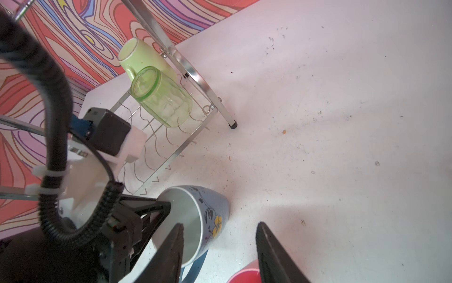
[request] Turn the image a quarter turn anticlockwise: which of the pinkish cup at pixel (248, 274) or the blue mug at pixel (200, 206) is then nearer the right-hand edge?
[reply] the pinkish cup
[request] Ranking the objects by how close they appear to the image's bottom edge, closest first, does the pinkish cup at pixel (248, 274) rank above the blue mug at pixel (200, 206)?
[reply] yes
